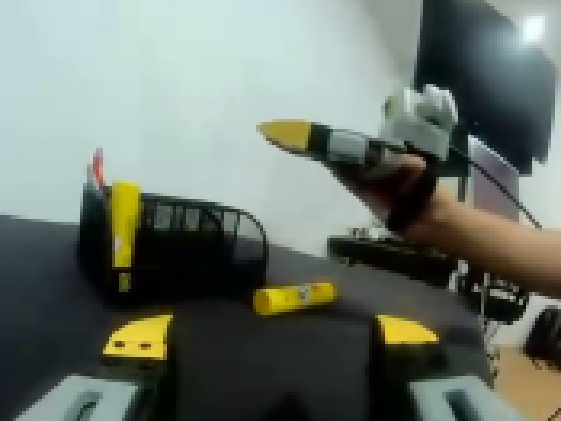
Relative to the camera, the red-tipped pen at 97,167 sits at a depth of 0.268 metres.
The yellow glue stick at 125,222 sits 0.231 metres from the camera.
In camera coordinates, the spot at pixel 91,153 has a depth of 0.465 metres.
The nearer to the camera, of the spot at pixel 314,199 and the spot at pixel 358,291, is the spot at pixel 358,291.
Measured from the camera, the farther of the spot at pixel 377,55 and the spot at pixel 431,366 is the spot at pixel 377,55.
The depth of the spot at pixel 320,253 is 1.339 metres.
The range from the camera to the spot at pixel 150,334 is 0.088 metres.
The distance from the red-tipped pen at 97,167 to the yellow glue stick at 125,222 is 0.103 metres.
